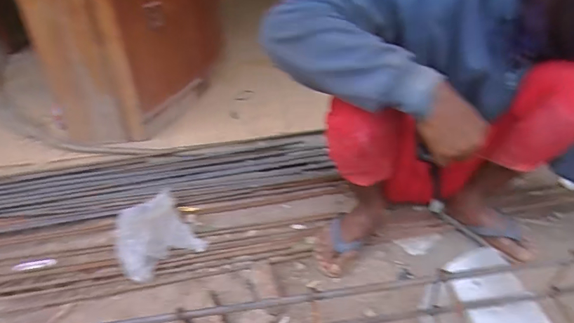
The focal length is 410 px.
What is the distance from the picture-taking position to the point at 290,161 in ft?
3.985

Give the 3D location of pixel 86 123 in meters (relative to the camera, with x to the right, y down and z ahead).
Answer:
(-0.630, -0.118, 1.280)

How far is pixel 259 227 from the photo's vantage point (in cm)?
103.0

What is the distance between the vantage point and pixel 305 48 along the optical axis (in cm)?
58.7

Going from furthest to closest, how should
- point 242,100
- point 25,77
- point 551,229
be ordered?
point 25,77
point 242,100
point 551,229

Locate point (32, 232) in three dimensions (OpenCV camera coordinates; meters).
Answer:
(-0.678, 0.190, 1.086)

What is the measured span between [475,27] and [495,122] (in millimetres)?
171

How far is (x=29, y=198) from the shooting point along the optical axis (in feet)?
3.839

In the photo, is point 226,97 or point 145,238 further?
point 226,97

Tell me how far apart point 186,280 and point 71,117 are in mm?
696

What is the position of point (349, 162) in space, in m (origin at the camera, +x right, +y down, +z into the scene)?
(0.111, 0.002, 0.718)

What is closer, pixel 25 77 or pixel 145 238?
pixel 145 238

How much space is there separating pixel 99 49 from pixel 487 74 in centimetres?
104.0

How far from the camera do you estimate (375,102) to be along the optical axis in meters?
0.539

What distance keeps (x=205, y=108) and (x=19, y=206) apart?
25.79 inches

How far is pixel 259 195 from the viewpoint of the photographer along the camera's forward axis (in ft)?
3.639

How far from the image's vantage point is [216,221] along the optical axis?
1.043 meters

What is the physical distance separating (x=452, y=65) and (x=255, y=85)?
1.091m

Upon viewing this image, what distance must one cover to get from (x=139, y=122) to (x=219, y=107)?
30.8 cm

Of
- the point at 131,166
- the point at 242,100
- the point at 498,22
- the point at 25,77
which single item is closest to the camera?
the point at 498,22

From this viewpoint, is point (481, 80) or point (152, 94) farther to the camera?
point (152, 94)

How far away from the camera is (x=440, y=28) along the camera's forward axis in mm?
636

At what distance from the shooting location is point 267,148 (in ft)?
4.198
